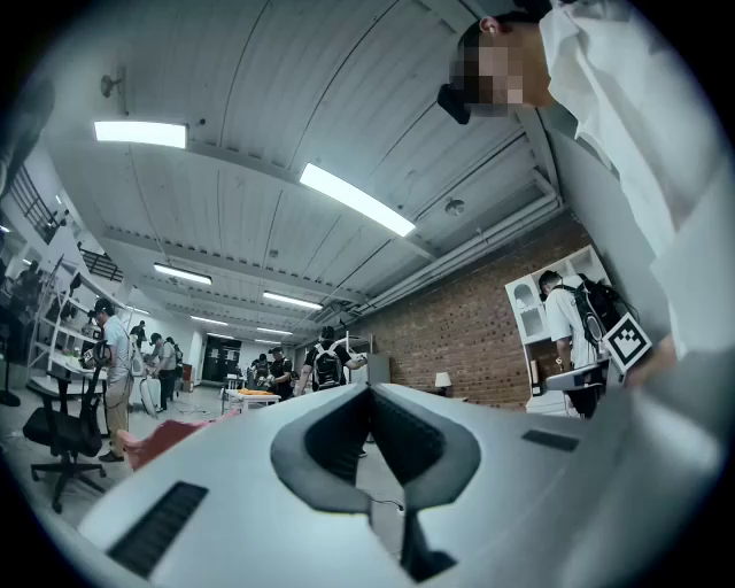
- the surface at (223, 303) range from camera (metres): 3.83
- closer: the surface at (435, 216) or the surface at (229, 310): surface at (435, 216)
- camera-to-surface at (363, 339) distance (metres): 3.74
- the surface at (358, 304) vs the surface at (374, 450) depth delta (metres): 1.99
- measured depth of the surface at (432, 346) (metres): 2.58
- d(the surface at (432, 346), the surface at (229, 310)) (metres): 5.36
